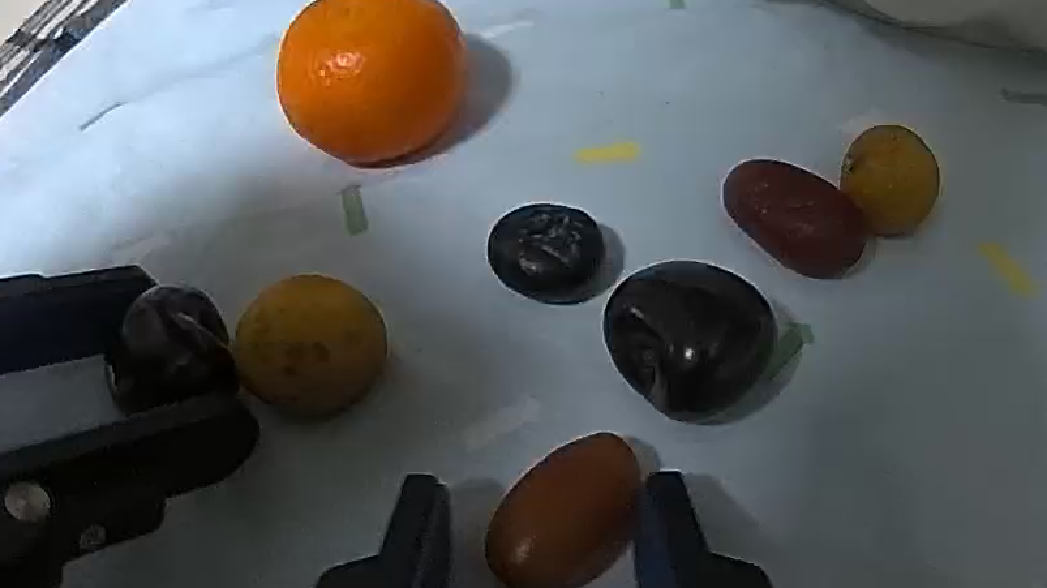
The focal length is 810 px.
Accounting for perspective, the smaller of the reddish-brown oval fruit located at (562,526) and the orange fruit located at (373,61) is the reddish-brown oval fruit.
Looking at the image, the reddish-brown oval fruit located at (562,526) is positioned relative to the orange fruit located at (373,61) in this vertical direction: down.
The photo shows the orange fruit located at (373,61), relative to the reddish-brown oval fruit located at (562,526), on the left.
